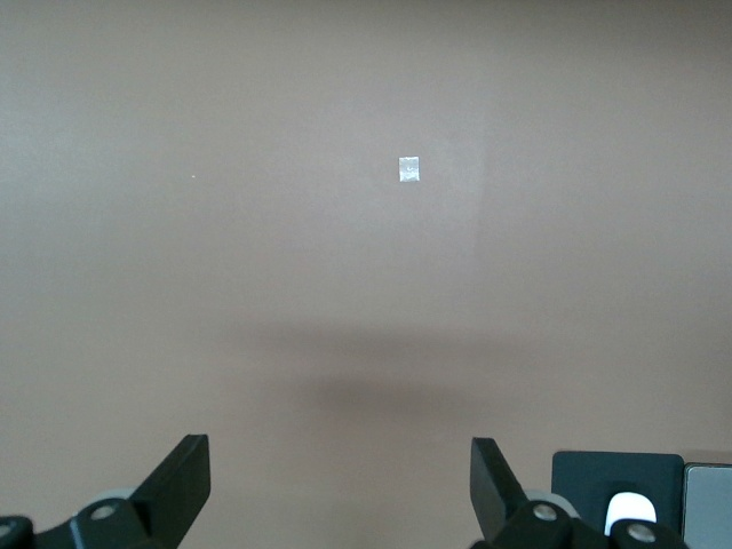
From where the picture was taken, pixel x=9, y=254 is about sixty-one centimetres away.
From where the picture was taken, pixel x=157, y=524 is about twelve centimetres away.
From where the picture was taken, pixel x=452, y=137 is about fifty-five centimetres away.
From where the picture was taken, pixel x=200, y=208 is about fifty-eight centimetres away.
